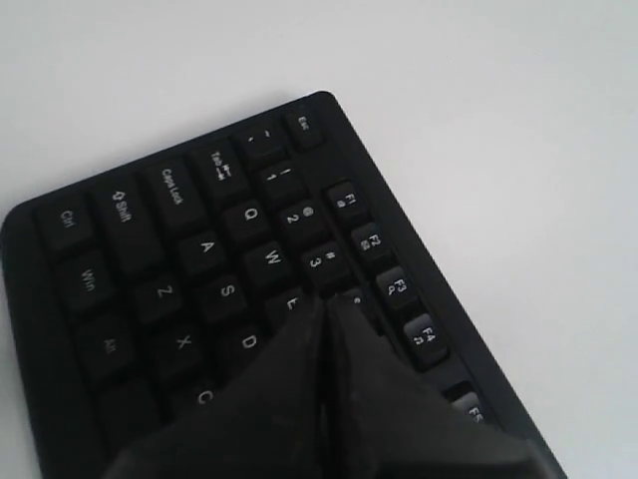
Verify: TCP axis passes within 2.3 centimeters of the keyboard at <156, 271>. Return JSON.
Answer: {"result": false}
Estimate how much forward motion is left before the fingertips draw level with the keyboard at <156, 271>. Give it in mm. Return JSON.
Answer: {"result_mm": 55}
